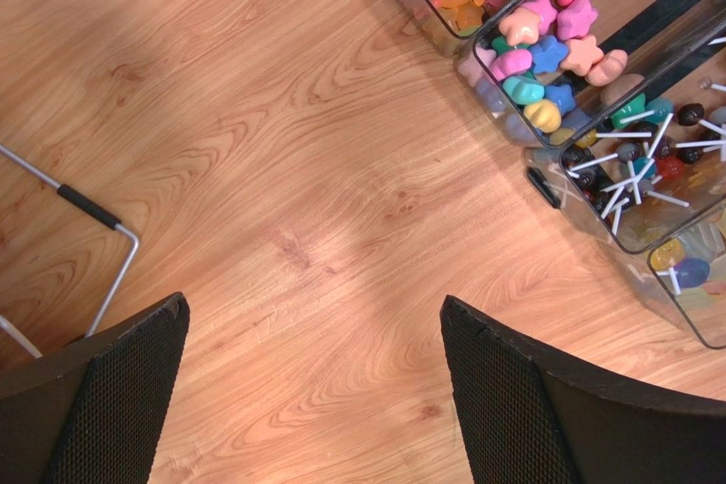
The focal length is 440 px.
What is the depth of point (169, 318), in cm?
12.9
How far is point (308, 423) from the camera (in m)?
0.370
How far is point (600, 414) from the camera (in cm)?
6.5
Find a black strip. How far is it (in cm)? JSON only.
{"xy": [68, 193], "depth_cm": 34.2}
